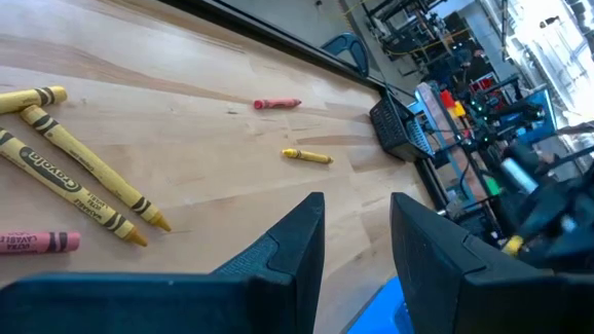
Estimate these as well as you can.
Answer right or left: which side of the gripper is the pink crayon @ 16,242 on in the image? Return JSON.
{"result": "left"}
In this view, are the fingertips located to the right of the yellow crayon @ 35,116? Return JSON.
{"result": true}
what vertical direction in the picture gets the gripper away from the pink crayon @ 16,242, down or up? Return JSON.
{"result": "up"}
